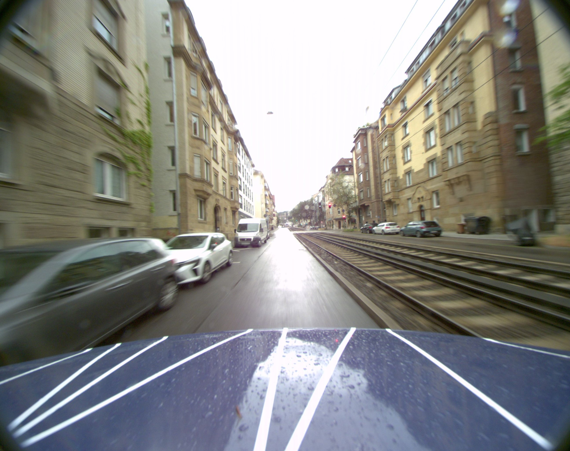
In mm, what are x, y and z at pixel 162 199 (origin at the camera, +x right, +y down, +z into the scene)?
(-8844, -2039, 14288)

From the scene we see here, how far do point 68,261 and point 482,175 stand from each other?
23459mm

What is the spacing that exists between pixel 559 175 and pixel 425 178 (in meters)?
11.4

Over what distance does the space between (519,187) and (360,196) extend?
2190cm

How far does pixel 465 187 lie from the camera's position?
18.0 meters

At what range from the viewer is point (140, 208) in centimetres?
965

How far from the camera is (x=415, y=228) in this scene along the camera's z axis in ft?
58.4

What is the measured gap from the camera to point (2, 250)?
490 cm

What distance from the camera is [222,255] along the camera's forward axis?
7.37 metres

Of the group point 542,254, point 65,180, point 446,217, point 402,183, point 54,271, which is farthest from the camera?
point 402,183

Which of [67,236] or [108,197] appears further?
[108,197]

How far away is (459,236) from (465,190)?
4.88m

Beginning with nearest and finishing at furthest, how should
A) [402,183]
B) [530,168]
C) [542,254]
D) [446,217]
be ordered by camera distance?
1. [542,254]
2. [530,168]
3. [446,217]
4. [402,183]

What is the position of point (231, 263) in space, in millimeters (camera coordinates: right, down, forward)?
(-2307, 1505, 8489)

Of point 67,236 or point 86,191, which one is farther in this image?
point 86,191

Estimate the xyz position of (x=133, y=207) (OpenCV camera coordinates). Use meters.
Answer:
(-7.00, -0.94, 9.19)

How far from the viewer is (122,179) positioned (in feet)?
29.0

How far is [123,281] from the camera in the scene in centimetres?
295

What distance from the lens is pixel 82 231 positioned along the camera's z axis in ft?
22.4

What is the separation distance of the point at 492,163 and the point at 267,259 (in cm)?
1862

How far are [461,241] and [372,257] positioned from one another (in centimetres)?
911

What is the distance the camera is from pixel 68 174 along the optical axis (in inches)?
257

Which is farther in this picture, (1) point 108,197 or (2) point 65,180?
(1) point 108,197
